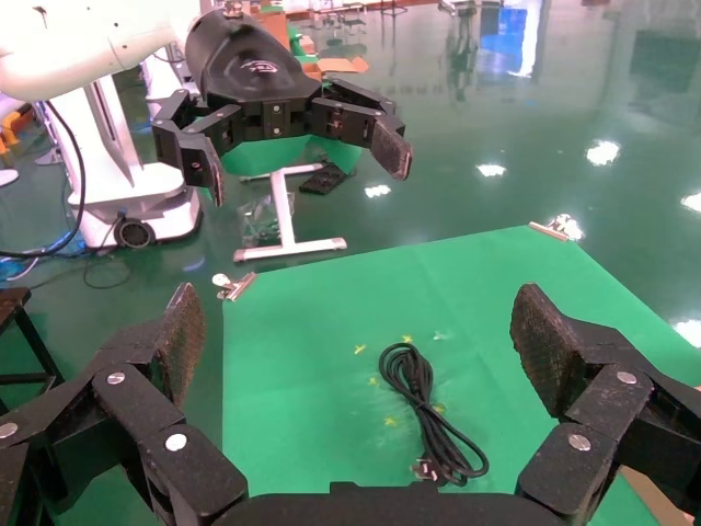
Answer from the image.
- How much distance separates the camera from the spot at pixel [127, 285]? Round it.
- Roughly 79 in.
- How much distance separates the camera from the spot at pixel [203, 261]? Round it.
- Roughly 85 in.
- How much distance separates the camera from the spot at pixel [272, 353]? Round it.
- Roughly 25 in.
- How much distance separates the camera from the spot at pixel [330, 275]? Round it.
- Roughly 31 in.
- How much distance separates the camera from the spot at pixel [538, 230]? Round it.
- Roughly 36 in.
